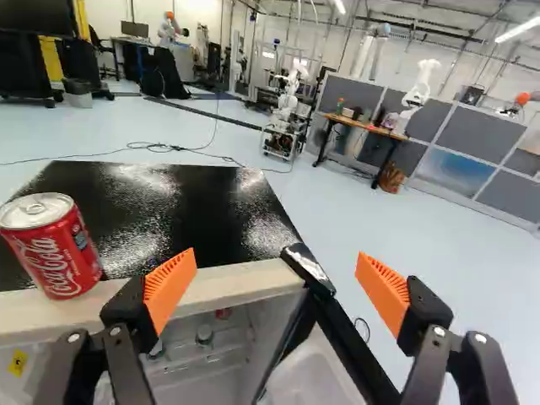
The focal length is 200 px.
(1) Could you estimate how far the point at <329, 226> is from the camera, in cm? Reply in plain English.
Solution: The camera is separated from the point at <329, 226> by 186.7 centimetres.
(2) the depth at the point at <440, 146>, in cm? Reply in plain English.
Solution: From where the picture was taken, the point at <440, 146> is about 268.8 centimetres away.
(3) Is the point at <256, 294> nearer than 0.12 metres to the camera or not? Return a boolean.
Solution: false
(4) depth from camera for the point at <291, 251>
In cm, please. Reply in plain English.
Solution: Looking through the camera, the point at <291, 251> is about 32.5 centimetres away.
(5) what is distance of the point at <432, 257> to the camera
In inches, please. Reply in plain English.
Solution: From the viewpoint of this photo, the point at <432, 257> is 69.9 inches away.
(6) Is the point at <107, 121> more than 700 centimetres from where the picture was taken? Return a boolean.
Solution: false
